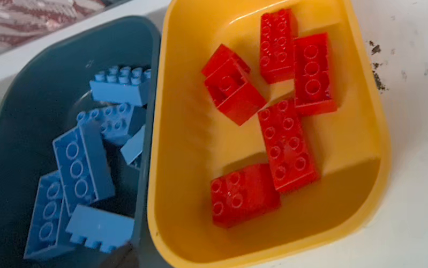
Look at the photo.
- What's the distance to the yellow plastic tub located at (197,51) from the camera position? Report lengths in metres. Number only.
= 0.357
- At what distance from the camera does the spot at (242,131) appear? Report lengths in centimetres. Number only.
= 32.9
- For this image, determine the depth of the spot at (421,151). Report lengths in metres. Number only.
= 0.242
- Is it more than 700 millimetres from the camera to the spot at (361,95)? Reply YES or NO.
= NO
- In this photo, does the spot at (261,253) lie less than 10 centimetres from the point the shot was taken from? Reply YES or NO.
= NO
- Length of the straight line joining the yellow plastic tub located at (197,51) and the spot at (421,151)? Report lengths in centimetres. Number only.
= 21.9
